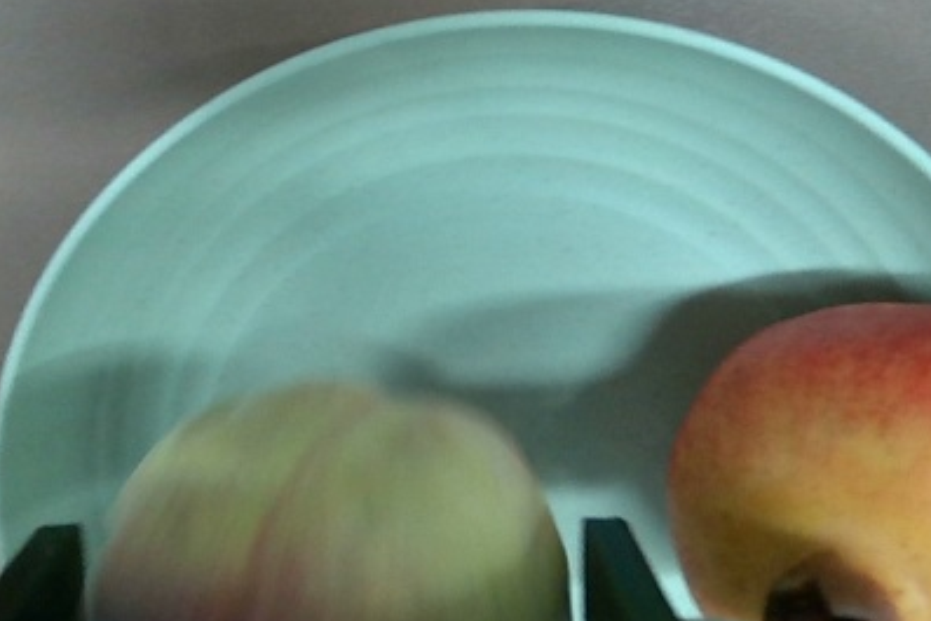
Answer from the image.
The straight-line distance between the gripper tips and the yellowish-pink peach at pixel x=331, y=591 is 5.3 centimetres.
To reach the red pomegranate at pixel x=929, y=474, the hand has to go right.
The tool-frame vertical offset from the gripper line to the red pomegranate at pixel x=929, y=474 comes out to 2.8 centimetres up.
